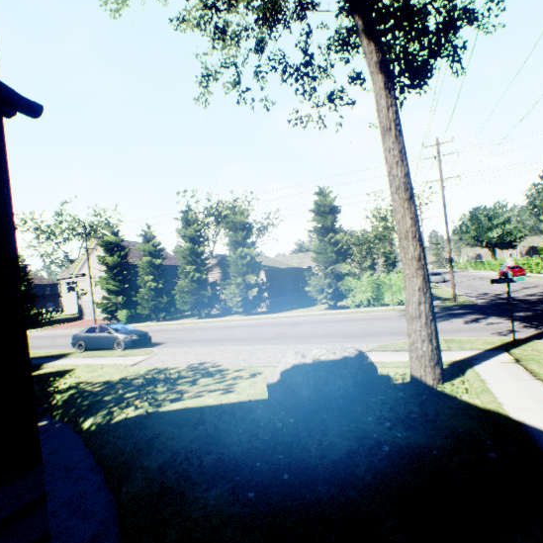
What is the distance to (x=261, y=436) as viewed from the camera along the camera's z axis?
6423mm

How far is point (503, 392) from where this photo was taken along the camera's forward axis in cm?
706

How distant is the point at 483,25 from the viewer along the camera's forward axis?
33.4ft

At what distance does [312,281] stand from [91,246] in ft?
113

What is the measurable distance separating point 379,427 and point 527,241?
9506 centimetres

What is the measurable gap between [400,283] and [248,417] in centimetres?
2043

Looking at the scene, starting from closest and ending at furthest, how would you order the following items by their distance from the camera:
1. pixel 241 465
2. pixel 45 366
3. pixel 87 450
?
pixel 241 465 < pixel 87 450 < pixel 45 366

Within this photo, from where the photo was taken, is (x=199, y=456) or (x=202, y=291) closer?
(x=199, y=456)

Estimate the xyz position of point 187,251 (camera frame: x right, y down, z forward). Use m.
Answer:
(-8.75, -1.96, 32.87)

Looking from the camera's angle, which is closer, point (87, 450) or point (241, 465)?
point (241, 465)

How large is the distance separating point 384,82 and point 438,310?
16441mm

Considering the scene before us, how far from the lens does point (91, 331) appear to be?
18.9m

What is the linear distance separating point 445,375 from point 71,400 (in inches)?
473

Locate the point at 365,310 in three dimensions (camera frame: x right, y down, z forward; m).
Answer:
(7.20, 3.04, 24.29)

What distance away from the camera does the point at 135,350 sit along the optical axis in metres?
17.6

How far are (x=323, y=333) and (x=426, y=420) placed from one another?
34.8ft

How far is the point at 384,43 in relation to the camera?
11.2 m

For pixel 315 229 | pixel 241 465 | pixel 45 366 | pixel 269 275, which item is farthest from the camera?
pixel 269 275

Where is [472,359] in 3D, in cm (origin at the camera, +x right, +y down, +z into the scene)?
(611, 271, 959)

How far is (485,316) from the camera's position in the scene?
16569mm

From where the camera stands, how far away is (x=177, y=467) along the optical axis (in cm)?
585

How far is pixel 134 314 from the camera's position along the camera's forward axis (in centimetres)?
3569

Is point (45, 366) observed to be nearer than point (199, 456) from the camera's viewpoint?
No
